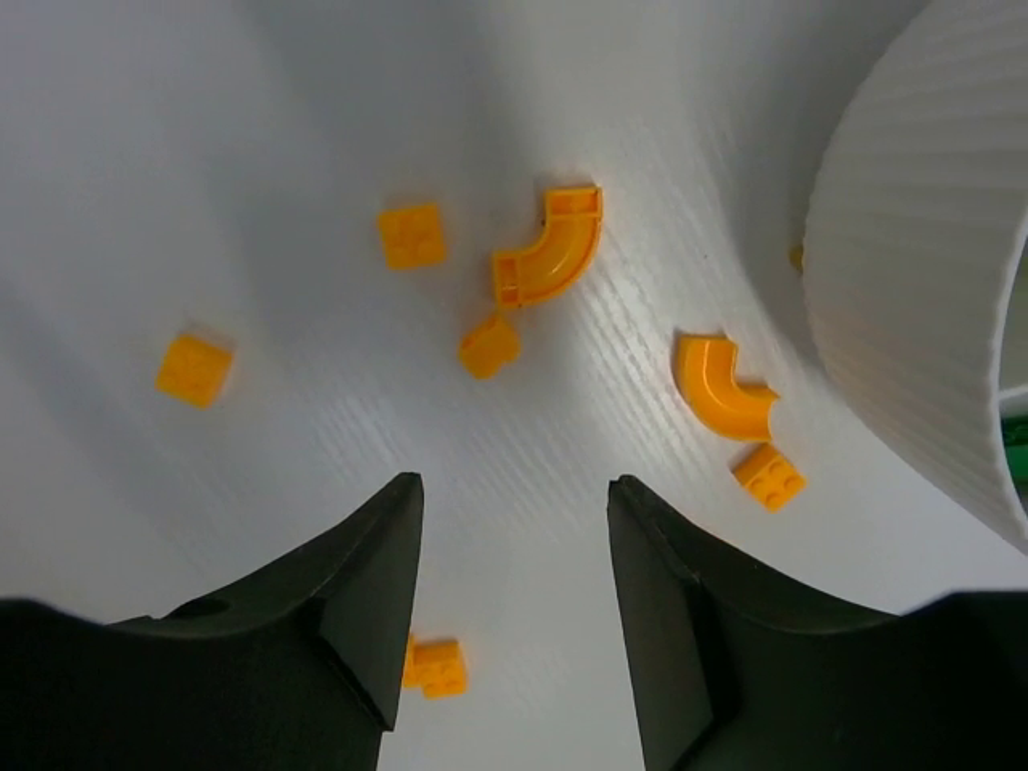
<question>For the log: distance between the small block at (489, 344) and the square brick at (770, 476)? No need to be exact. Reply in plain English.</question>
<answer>Straight-line distance, the small block at (489, 344) to the square brick at (770, 476): 4 inches.</answer>
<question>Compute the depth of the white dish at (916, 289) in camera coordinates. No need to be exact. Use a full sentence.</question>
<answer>The range from the camera to the white dish at (916, 289) is 5 inches.</answer>
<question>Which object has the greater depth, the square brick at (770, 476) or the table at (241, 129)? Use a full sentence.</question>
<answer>In terms of distance to the camera, between the square brick at (770, 476) and the table at (241, 129) the larger belongs to the square brick.</answer>
